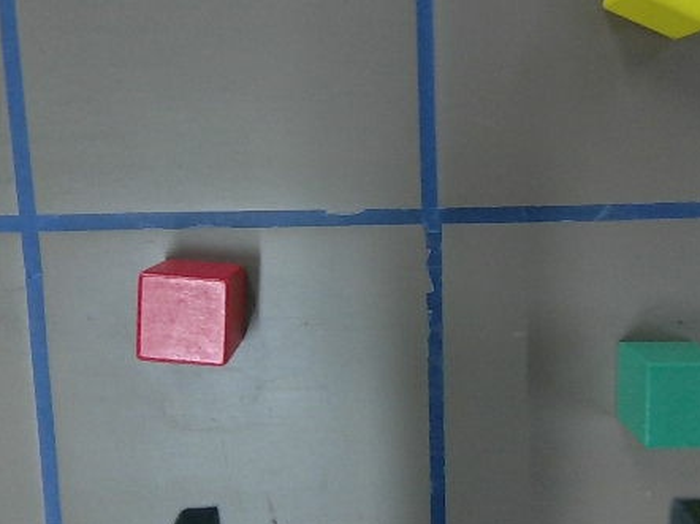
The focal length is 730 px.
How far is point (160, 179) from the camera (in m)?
0.435
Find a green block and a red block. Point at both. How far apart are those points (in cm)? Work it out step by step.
Green block: pixel (675, 387), depth ~ 40.6 cm
Red block: pixel (194, 301), depth ~ 39.3 cm
Difference in the image plane ~ 26.7 cm
Depth difference = 40.6 - 39.3 = 1.3 cm
Total distance = sqrt(difference in the image plane**2 + depth difference**2) = sqrt(26.7**2 + 1.3**2) = 26.7 cm
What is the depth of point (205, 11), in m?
0.422
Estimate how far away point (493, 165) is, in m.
0.438
